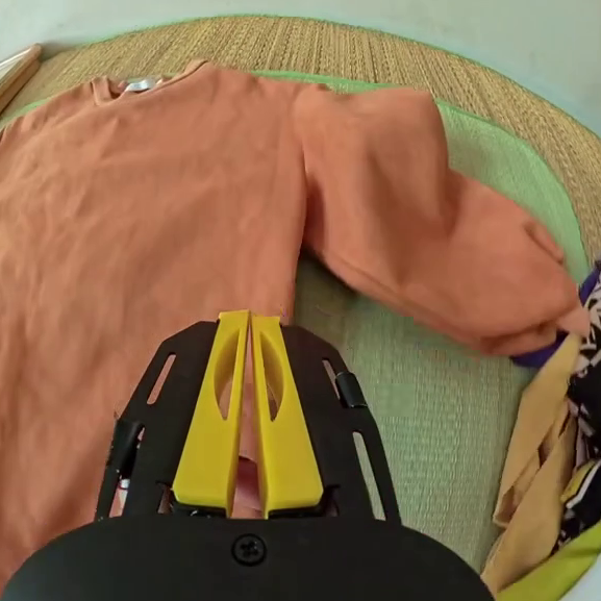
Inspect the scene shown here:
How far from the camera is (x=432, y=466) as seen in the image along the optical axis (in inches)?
8.40

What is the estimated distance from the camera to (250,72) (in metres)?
0.373

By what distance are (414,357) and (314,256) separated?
12.5 centimetres

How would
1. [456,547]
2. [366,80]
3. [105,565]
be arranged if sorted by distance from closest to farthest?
[105,565] → [456,547] → [366,80]

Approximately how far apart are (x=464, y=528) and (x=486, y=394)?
126mm

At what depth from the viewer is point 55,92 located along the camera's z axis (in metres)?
0.358

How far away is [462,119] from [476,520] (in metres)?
0.516

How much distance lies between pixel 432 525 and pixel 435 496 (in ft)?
0.092

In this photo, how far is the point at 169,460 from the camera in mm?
58

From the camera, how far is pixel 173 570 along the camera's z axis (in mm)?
34

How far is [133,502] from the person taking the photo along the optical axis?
4.7 cm

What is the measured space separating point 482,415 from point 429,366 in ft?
0.241

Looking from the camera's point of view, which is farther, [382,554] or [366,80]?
[366,80]

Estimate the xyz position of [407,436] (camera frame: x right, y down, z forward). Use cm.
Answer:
(9.3, 11.0, 22.0)

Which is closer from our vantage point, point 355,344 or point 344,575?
point 344,575

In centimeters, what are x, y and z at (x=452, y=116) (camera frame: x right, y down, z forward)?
(24.3, -28.2, 37.5)

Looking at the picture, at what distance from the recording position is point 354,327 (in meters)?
0.248

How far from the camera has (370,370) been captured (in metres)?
0.236

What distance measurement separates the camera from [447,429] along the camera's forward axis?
0.224 meters

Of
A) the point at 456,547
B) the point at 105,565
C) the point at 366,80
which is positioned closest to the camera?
the point at 105,565

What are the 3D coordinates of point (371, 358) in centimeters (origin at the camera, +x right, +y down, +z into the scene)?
(6.0, 4.8, 24.0)

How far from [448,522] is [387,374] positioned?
0.496 ft

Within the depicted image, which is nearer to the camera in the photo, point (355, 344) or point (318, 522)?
point (318, 522)
